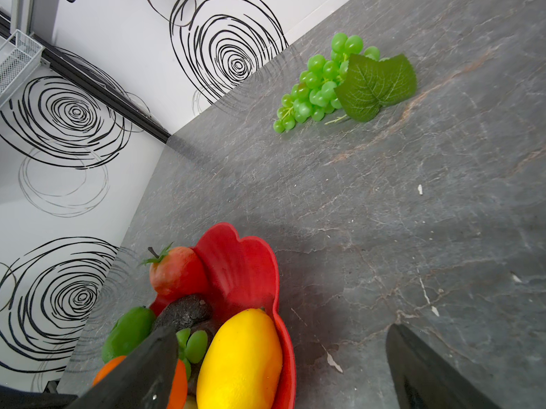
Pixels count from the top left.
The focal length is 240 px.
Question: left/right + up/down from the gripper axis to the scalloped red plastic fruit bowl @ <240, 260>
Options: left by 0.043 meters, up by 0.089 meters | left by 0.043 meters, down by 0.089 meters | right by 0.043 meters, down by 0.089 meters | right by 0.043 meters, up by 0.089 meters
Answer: left by 0.043 meters, down by 0.089 meters

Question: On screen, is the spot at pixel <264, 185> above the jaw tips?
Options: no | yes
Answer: yes

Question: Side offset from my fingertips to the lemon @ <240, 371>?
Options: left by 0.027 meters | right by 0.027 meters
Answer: left by 0.027 meters

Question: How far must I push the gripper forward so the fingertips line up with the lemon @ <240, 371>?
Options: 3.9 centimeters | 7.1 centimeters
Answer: 3.9 centimeters

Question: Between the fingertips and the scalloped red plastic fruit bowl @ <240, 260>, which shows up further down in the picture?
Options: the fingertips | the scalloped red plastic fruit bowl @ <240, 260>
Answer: the fingertips

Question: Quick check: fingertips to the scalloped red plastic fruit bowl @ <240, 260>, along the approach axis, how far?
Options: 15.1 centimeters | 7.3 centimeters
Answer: 15.1 centimeters

